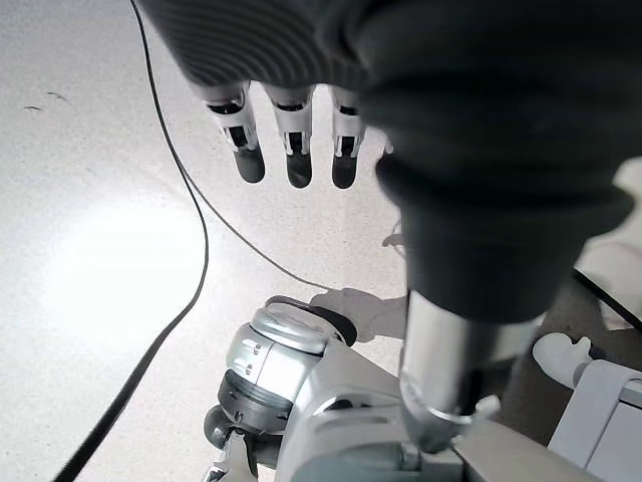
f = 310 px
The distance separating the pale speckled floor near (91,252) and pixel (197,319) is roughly 0.240m.
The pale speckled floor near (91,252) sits 0.603m from the camera.
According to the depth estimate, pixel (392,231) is 0.675m from the camera.
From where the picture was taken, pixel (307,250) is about 0.649m away.
